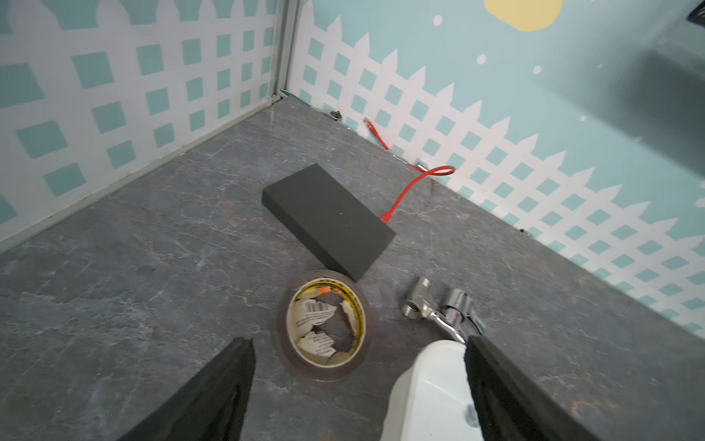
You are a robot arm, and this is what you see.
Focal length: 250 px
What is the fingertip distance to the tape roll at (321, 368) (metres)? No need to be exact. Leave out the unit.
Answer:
0.14
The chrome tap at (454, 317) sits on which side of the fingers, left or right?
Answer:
right
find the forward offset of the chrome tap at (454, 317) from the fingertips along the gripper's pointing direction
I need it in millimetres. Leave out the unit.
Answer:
149
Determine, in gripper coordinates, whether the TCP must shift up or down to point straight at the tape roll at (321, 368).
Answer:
down
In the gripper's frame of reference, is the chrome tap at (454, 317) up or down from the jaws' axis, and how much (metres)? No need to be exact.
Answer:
down 0.15
